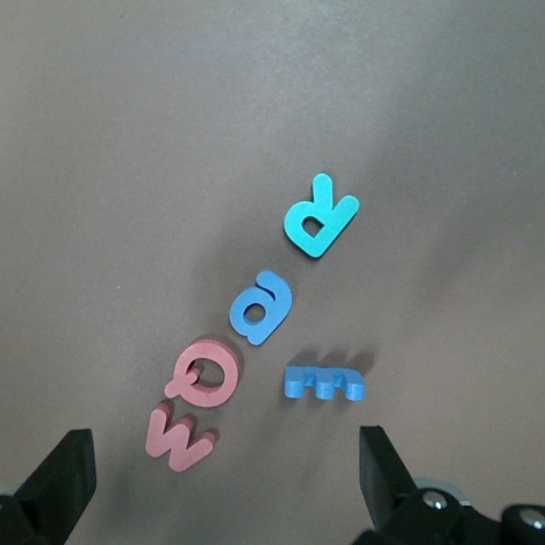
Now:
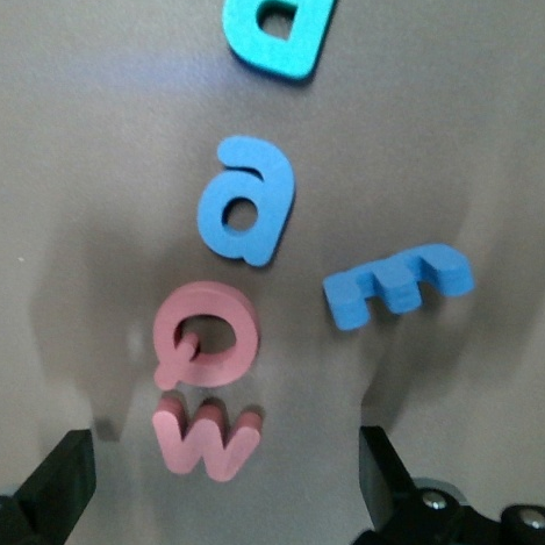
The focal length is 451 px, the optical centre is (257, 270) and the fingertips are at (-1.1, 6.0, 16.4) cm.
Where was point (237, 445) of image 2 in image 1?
[195, 450]
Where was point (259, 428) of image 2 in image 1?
[213, 443]
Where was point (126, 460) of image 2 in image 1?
[128, 439]
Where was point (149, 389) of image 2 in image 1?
[156, 394]
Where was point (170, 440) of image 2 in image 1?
[155, 431]
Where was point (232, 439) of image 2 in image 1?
[194, 445]
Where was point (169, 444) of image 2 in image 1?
[154, 433]
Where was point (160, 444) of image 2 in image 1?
[149, 431]
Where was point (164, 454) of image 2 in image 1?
[148, 439]
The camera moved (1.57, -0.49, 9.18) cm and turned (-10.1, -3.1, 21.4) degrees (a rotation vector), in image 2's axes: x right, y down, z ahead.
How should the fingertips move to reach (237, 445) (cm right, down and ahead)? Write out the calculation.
Match in image 1: (195, 450)
Lens distortion: small
Corrected for the turn = (195, 450) rotated by (10.1, 3.1, -21.4) degrees = (274, 369)
Disparity in y = 369 − 445 = -76 px
Pixels from centre = 369 − 270 = 99 px
Depth = (focal length × move down − pixels from centre × move ahead) / disparity = (451 × (-0.49) − 99 × 9.18) / (-76) = (-220.99 − 908.82) / (-76) = -1129.81 / (-76) = 14.9 cm
Right of the camera = (x − centre x) × depth / focal length = (237 − 257) × 14.9 / 451 = -0.7 cm
Down from the camera = (y − centre y) × depth / focal length = (445 − 270) × 14.9 / 451 = 5.8 cm
From the fingertips = (right, down, depth) − fingertips = (-0.7, 5.8, 14.9) − (-1.1, 6.0, 16.4) = (0.4, -0.2, -1.5) cm
Is that point where the fingertips would close? yes
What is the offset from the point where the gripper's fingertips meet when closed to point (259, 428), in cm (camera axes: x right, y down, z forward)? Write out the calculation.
Match in image 1: (213, 443)
Lens distortion: small
Corrected for the turn = (213, 443) rotated by (10.1, 3.1, -21.4) degrees = (287, 358)
Disparity in y = 358 − 428 = -70 px
Pixels from centre = 358 − 270 = 88 px
Depth = (focal length × move down − pixels from centre × move ahead) / disparity = (451 × (-0.49) − 88 × 9.18) / (-70) = (-220.99 − 807.84) / (-70) = -1028.83 / (-70) = 14.7 cm
Right of the camera = (x − centre x) × depth / focal length = (259 − 257) × 14.7 / 451 = 0.1 cm
Down from the camera = (y − centre y) × depth / focal length = (428 − 270) × 14.7 / 451 = 5.1 cm
From the fingertips = (right, down, depth) − fingertips = (0.1, 5.1, 14.7) − (-1.1, 6.0, 16.4) = (1.2, -0.9, -1.7) cm
Is that point where the fingertips would close? yes
